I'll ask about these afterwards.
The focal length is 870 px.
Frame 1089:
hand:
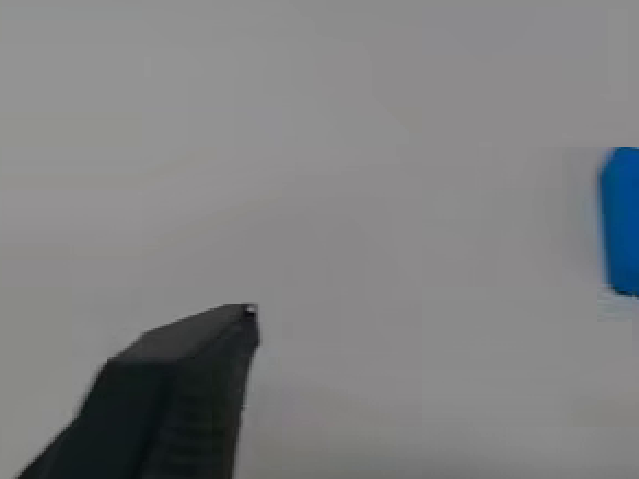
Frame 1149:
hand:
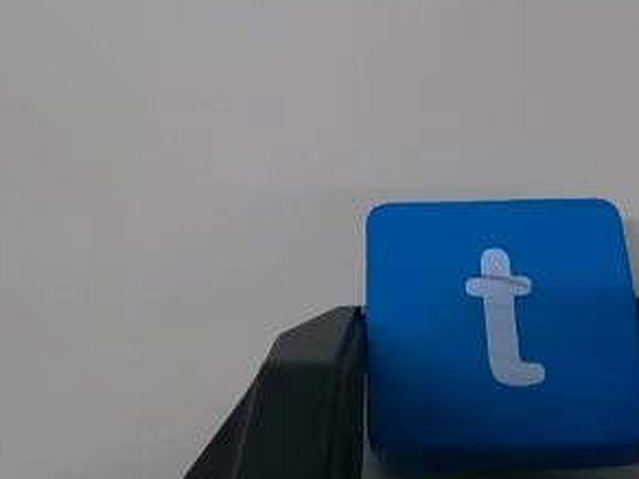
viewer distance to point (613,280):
10 cm
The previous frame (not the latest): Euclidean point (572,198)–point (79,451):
15 cm
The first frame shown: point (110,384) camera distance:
8 cm
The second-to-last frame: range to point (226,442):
9 cm
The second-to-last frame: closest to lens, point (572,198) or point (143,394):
point (143,394)
